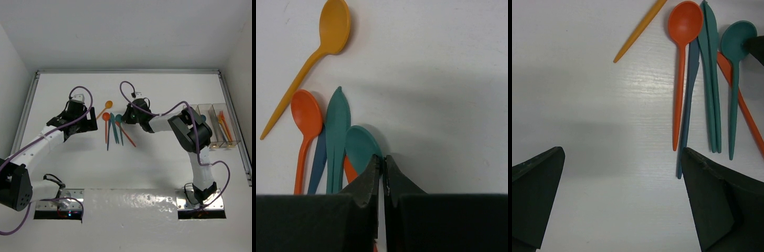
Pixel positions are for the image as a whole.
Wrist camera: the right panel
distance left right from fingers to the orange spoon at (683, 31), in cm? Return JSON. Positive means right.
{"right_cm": 6.9}

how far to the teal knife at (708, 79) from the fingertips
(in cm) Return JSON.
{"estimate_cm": 16.8}

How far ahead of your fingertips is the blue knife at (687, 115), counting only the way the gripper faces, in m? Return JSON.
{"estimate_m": 0.096}

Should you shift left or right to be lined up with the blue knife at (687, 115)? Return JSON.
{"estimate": "right"}

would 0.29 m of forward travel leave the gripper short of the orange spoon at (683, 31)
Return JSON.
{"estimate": false}

